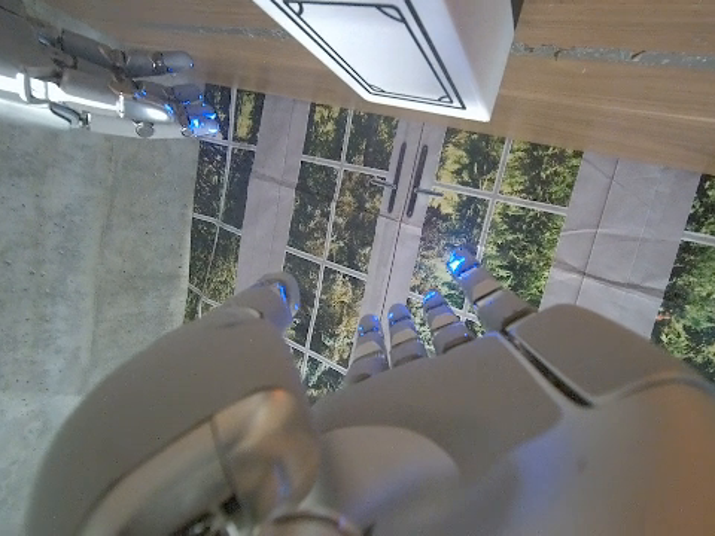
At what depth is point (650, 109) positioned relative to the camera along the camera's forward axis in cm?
30.5

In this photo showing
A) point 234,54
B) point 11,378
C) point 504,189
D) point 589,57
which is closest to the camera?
point 589,57

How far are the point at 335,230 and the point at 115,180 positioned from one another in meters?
0.550

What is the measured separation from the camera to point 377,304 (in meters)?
0.677

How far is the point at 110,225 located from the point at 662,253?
1120 mm

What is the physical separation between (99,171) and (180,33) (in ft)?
1.361

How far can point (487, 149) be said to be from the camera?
0.554m

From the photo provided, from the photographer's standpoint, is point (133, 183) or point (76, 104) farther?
point (133, 183)

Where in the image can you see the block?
[392,43]

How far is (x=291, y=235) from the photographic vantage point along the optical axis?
0.804m

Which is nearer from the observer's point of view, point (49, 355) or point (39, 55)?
point (39, 55)

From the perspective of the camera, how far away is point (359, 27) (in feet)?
0.592

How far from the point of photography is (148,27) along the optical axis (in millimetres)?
628

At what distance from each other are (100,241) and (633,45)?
3.433 ft

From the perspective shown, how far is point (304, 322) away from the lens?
2.580 feet

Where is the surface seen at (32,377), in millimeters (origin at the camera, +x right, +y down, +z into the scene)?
(-730, 230, 853)

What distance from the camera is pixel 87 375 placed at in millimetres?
941

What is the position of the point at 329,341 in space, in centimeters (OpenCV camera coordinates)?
(-5.6, 15.0, 74.6)
